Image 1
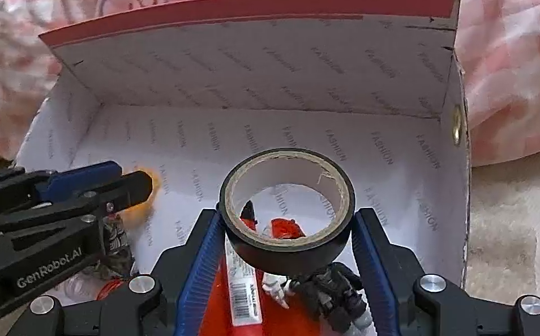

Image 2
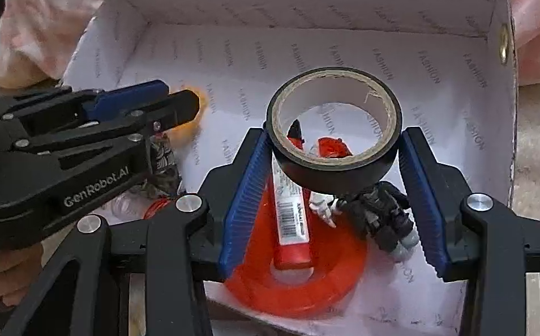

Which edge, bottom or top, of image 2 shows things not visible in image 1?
Bottom.
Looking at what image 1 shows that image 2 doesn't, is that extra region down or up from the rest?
Up.
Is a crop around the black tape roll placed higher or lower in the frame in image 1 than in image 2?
Lower.
